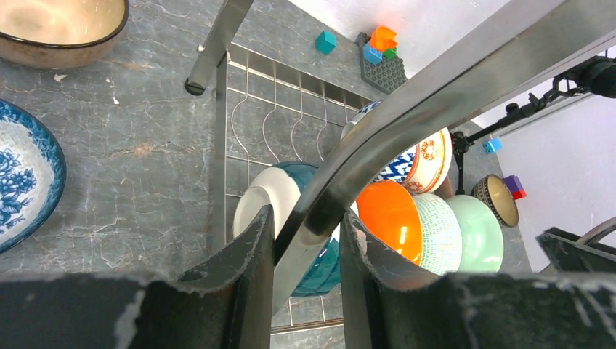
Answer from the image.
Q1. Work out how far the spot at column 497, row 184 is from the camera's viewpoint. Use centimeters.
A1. 64.2 cm

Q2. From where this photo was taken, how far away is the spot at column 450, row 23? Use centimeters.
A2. 63.1 cm

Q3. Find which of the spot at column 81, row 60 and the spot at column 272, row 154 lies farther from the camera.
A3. The spot at column 272, row 154

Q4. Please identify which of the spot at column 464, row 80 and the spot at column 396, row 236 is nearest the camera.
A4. The spot at column 464, row 80

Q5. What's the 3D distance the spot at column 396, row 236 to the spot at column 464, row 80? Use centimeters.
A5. 22.0 cm

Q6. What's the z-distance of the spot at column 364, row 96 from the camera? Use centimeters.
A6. 57.7 cm

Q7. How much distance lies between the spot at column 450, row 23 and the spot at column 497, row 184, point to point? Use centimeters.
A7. 34.1 cm

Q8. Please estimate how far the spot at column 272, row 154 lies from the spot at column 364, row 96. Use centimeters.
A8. 25.6 cm

